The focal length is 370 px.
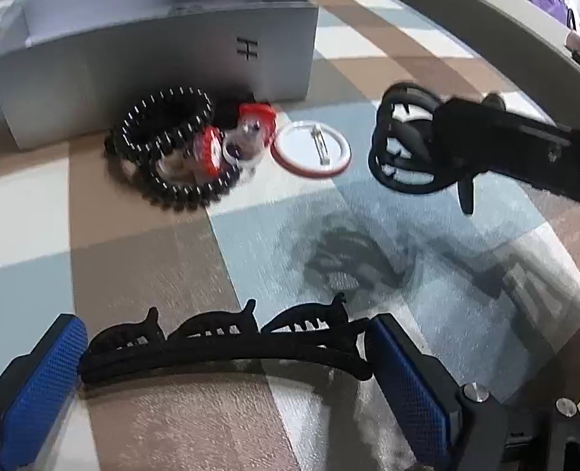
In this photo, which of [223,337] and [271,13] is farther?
[271,13]

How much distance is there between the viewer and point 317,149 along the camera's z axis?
18.8 cm

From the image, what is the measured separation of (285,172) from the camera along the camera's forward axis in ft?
0.59

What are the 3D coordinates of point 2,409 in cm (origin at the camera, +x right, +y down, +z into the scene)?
(-5.9, 3.9, 5.4)

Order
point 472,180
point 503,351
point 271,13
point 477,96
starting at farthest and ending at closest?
point 477,96, point 271,13, point 503,351, point 472,180

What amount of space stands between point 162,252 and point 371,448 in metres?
0.11

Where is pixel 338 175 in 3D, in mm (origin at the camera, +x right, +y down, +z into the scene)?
(25, -30, 182)

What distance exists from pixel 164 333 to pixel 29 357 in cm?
5.5

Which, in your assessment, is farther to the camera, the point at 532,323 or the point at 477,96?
the point at 477,96

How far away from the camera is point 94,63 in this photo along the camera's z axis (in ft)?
0.48

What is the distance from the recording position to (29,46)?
0.12 metres

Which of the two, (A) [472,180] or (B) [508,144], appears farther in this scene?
(A) [472,180]

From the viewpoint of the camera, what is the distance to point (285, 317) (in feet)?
0.40

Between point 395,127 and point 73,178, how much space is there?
0.15 meters

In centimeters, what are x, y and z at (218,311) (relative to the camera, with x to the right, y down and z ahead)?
(-2.4, 2.6, 12.0)

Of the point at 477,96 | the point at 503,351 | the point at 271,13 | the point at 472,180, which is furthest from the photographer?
the point at 477,96

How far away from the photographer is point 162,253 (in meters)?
0.14

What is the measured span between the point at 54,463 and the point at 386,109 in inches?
6.52

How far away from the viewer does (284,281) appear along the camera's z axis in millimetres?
143

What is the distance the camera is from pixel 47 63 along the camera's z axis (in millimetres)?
134

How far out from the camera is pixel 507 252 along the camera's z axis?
0.17 meters

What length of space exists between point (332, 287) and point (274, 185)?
0.190ft

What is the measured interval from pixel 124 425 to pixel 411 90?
0.15 meters
